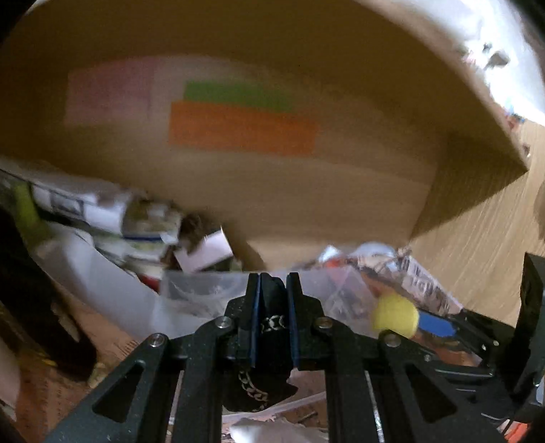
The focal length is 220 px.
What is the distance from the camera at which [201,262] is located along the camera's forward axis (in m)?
0.268

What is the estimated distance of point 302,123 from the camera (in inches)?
11.26

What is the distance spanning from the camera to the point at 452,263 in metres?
0.339

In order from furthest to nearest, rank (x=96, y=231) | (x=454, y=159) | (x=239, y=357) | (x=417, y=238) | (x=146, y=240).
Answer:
(x=417, y=238) > (x=454, y=159) > (x=146, y=240) > (x=96, y=231) > (x=239, y=357)

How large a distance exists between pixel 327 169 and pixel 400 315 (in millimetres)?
244

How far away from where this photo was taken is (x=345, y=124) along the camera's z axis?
0.976 ft

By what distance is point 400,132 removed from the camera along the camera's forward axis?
0.322m

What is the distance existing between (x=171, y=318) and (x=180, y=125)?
0.811ft

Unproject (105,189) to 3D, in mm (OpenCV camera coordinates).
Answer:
(-177, -35, 183)

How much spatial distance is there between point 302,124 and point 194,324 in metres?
0.304

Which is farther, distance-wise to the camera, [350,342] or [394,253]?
[394,253]

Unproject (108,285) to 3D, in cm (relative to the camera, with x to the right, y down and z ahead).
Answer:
(-16.8, 6.5, 17.3)

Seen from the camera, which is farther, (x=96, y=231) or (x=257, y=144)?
(x=257, y=144)

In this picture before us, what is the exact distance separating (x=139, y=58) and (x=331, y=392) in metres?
0.344

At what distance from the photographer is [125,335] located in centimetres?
15.6

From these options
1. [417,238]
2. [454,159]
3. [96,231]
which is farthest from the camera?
[417,238]

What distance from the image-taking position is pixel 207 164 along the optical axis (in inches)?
11.22

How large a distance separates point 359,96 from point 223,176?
236 mm

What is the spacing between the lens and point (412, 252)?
45.5cm

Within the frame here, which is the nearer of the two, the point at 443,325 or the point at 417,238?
the point at 443,325

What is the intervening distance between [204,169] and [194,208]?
0.060 m

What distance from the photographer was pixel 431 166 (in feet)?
1.232

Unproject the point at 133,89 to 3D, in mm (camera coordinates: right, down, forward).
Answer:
(-179, -169, 203)
